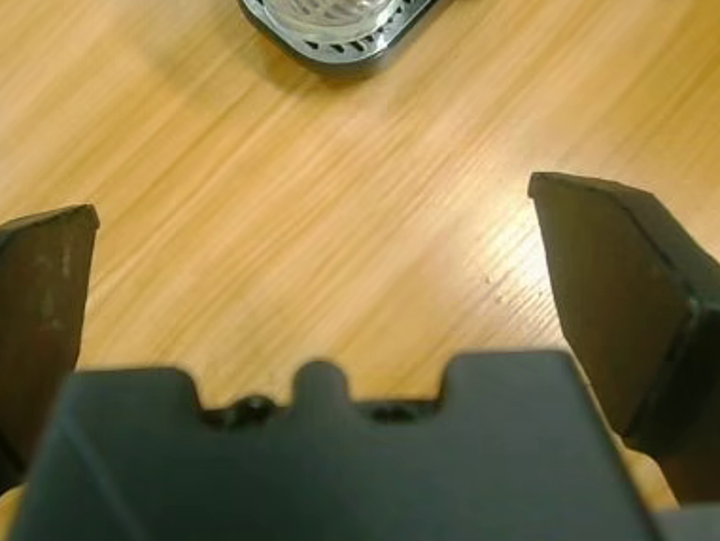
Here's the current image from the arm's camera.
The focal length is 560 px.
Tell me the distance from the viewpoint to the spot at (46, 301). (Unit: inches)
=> approx. 3.7 inches
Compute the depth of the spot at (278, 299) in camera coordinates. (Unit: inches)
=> approx. 9.6 inches
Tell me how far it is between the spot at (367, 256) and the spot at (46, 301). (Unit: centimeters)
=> approx. 16.5 centimeters
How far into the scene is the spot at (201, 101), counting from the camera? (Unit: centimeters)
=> approx. 25.6 centimeters
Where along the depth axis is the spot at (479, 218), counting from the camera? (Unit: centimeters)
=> approx. 25.3 centimeters
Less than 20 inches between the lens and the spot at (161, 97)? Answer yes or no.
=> yes
